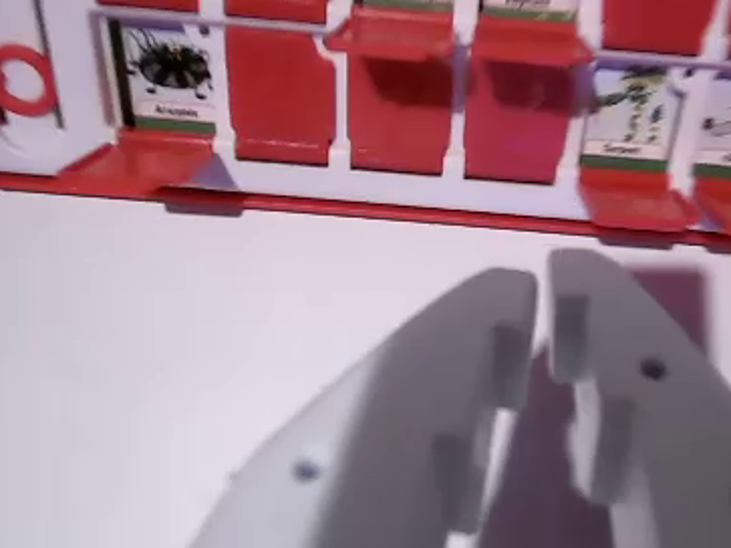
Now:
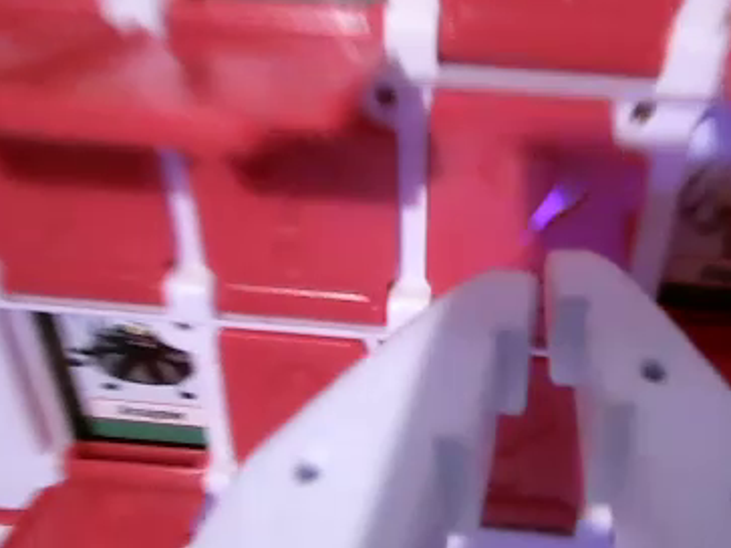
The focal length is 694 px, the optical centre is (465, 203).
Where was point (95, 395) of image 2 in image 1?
[141, 98]
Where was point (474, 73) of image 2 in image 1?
out of view
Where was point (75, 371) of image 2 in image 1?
[130, 78]
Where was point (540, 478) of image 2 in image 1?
[417, 137]
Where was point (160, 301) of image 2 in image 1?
[192, 7]
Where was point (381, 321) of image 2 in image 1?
[323, 21]
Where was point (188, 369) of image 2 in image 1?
[202, 76]
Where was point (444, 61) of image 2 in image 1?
out of view
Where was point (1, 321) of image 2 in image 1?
[93, 24]
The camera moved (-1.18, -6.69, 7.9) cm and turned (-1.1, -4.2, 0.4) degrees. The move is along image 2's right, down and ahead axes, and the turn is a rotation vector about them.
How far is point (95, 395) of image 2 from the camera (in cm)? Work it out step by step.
In image 1: (141, 98)
Lens distortion: small
Without the rotation = (141, 98) rotated by (1.1, 4.2, -0.4) degrees = (199, 90)
Shift in y = 90 - 395 = -305 px
Pixels from centre = 90 - 203 = -113 px
Depth = (focal length · move down - pixels from centre · move ahead) / shift = (694 · (-6.69) - (-113) · 7.9) / (-305) = (-4642.86 - (-892.7)) / (-305) = -3750.16 / (-305) = 12.3 cm
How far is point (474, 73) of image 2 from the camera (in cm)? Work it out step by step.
In image 1: out of view, so can't triangulate
Depth ≈ 8.2 cm
